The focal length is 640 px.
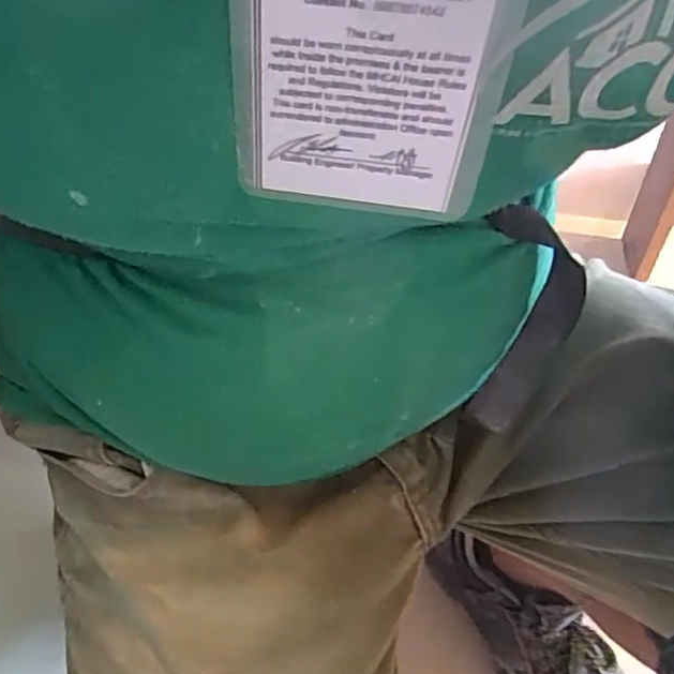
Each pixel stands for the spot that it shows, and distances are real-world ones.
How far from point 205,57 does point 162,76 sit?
0.041 ft

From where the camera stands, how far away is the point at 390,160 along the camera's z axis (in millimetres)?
188

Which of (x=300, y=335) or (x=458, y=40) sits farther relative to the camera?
(x=300, y=335)

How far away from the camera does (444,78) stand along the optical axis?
168 mm

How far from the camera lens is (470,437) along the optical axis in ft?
1.23

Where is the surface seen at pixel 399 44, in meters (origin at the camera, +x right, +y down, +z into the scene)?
(0.014, -0.072, 0.163)

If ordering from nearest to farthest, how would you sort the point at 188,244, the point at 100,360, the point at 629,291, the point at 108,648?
1. the point at 188,244
2. the point at 100,360
3. the point at 108,648
4. the point at 629,291

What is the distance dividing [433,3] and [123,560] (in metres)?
0.31

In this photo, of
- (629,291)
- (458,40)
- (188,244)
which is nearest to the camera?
(458,40)

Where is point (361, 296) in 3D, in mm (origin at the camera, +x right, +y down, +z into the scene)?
(8, -16, 265)

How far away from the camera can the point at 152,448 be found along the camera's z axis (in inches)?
12.17

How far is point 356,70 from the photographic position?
0.557 feet

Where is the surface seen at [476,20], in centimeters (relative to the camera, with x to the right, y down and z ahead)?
(3.1, -7.4, 15.8)

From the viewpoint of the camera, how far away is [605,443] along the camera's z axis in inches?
13.49

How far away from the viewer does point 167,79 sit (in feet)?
0.55

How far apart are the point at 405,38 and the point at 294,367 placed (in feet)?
0.46

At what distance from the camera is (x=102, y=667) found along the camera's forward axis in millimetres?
327

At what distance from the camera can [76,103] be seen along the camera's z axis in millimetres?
164

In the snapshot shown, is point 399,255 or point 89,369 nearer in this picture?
point 399,255

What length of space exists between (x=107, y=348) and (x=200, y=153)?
13.2 centimetres

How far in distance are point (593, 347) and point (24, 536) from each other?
69.3 centimetres

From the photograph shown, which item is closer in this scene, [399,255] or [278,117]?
[278,117]

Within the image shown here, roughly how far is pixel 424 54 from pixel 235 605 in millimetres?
282
